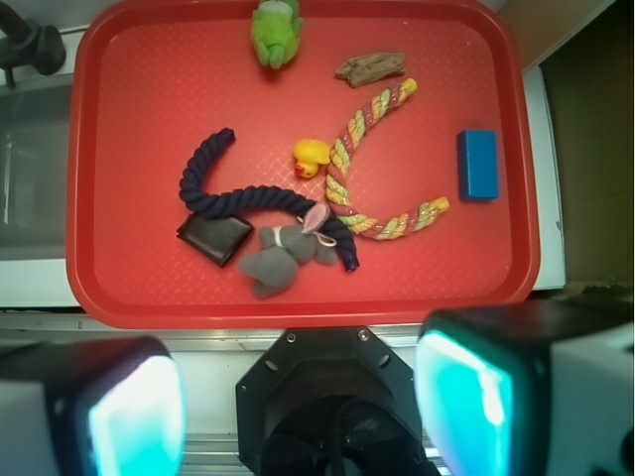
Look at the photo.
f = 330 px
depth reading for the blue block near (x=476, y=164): 29 cm
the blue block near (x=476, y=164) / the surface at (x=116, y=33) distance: 36 cm
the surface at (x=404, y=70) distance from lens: 30 cm
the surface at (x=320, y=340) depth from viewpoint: 28 cm
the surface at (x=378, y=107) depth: 29 cm
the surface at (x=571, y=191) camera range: 30 cm
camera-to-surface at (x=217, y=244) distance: 27 cm
